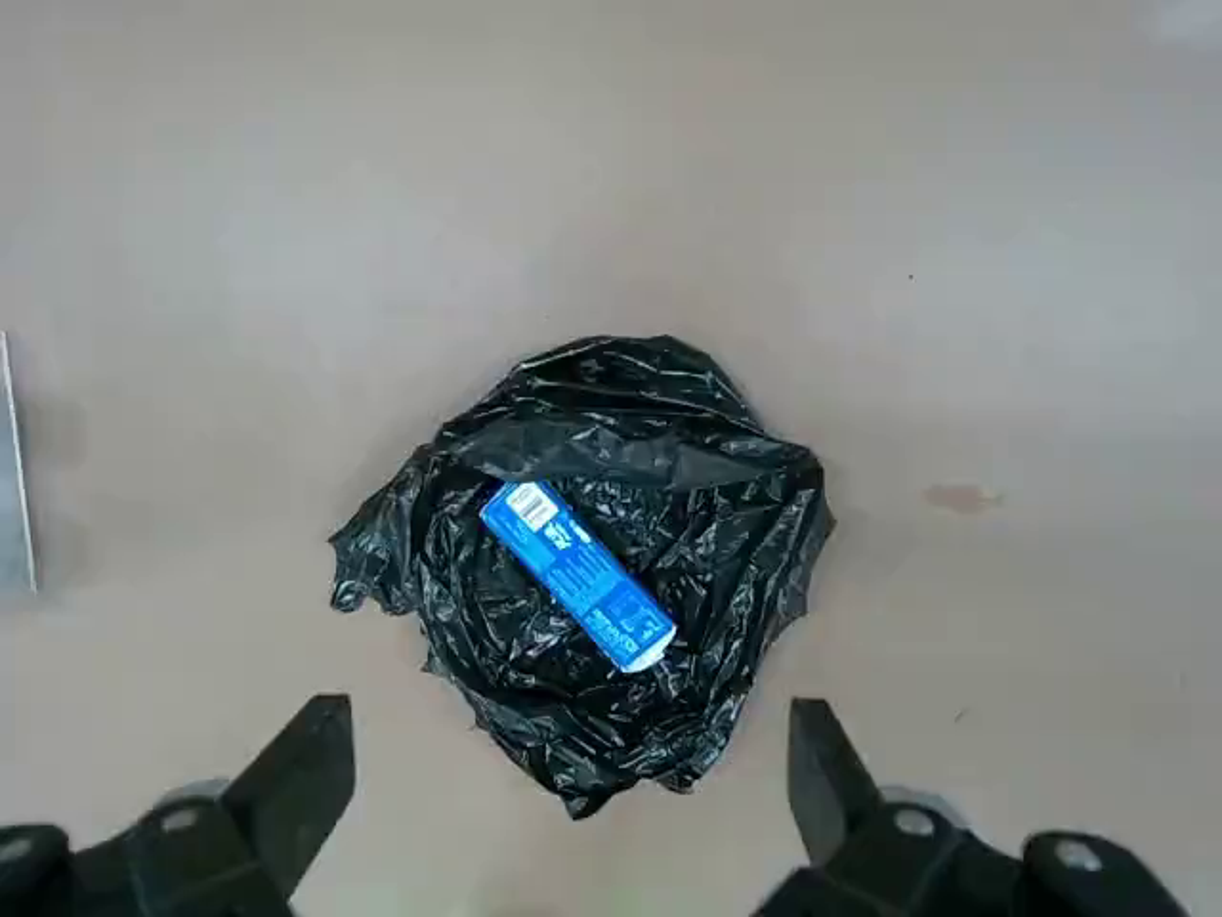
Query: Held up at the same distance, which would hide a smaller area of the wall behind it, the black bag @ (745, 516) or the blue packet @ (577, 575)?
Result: The blue packet.
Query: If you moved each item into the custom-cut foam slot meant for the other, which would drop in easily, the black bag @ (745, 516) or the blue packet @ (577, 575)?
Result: The blue packet.
